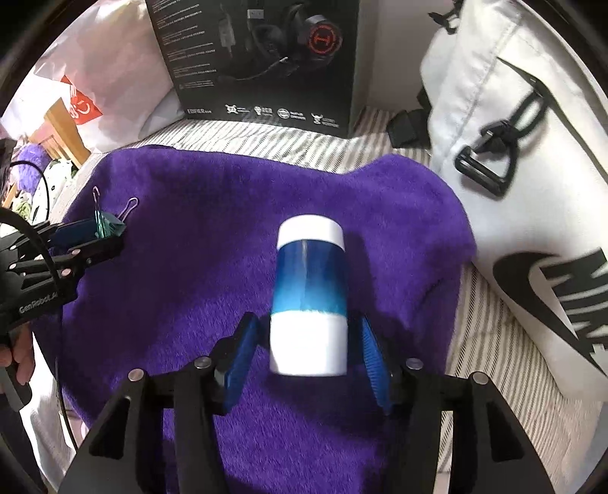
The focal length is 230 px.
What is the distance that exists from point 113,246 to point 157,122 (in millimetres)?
189

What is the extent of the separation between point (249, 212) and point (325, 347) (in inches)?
4.12

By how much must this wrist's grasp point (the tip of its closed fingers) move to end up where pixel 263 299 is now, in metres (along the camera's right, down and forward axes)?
(-0.028, -0.013, 0.004)

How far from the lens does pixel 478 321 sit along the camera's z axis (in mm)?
126

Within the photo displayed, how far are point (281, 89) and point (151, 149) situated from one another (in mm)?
130

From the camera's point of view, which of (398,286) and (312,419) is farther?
(398,286)

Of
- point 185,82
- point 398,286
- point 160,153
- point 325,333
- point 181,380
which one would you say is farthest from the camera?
point 185,82

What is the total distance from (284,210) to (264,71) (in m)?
0.138

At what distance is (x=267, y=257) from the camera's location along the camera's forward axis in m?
0.144

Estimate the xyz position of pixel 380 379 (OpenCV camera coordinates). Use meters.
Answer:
(0.027, 0.045, 0.076)

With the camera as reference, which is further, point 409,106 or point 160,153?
point 409,106

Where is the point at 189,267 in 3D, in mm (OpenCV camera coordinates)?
(-81, 6, 144)

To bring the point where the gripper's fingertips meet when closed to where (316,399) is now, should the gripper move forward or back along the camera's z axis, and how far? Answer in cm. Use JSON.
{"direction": "back", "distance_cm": 2.1}

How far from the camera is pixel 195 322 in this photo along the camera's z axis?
128 mm

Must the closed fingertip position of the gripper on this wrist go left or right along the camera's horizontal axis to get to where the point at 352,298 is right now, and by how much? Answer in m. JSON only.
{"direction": "right", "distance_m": 0.024}

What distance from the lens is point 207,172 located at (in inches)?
5.92

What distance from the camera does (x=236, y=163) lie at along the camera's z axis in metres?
0.141

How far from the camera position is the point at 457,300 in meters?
0.099

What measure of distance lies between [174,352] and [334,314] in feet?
0.340

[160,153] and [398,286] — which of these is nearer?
[398,286]

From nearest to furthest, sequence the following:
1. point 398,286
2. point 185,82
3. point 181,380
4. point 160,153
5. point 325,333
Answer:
point 181,380 < point 325,333 < point 398,286 < point 160,153 < point 185,82

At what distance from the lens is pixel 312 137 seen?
204mm

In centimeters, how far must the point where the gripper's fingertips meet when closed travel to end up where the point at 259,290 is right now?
3.6

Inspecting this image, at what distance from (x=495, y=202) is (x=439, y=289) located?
57mm

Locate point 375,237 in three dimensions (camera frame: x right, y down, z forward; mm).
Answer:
(39, -13, 133)

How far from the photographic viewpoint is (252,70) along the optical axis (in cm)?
15.7

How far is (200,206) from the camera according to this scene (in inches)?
6.33
